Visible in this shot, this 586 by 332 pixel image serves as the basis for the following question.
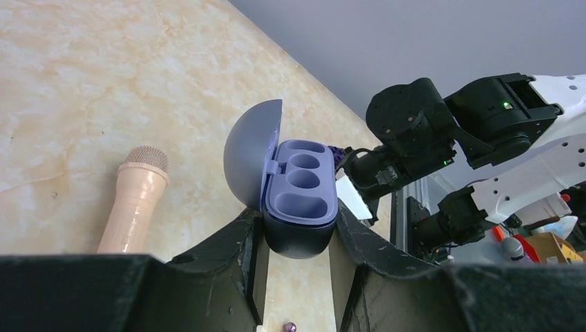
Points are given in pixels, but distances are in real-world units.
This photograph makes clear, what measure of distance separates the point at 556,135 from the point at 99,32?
1.863 ft

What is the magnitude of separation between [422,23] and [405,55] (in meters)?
0.076

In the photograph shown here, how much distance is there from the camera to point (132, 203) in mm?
279

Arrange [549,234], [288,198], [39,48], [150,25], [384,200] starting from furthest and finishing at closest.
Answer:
[549,234], [384,200], [150,25], [39,48], [288,198]

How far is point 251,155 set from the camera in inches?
4.43

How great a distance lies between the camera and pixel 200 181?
377 mm

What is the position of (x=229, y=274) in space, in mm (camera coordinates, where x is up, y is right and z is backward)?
(-25, -16, -69)

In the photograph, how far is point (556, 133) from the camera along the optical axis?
30.3 cm

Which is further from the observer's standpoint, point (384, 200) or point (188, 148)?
point (384, 200)

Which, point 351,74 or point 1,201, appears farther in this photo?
point 351,74

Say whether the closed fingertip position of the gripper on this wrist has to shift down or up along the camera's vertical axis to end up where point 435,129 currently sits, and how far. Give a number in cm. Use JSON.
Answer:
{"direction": "up", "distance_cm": 5.4}

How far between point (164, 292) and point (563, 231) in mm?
3937

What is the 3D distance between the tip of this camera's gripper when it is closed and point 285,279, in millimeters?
261

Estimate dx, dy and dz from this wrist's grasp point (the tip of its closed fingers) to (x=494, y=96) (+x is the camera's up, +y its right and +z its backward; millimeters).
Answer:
(85, 185, -129)

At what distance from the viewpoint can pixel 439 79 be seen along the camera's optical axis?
719 millimetres

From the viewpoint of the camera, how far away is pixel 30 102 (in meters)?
0.303

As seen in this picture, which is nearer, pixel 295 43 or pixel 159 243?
pixel 159 243

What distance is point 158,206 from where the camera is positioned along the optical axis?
0.328 m

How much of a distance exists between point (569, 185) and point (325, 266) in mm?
371

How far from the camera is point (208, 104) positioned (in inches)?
18.01

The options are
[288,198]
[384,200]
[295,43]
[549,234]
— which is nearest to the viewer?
[288,198]

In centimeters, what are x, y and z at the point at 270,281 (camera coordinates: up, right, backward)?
(-14.0, -3.3, -36.4)

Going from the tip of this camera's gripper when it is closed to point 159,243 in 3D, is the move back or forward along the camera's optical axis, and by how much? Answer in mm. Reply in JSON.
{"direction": "forward", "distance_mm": 159}

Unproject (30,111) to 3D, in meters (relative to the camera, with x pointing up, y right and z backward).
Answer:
(0.056, -0.271, -0.298)

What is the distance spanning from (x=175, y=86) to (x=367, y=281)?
43.9 centimetres

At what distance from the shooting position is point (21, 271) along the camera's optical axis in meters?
0.033

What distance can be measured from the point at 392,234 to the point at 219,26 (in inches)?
20.94
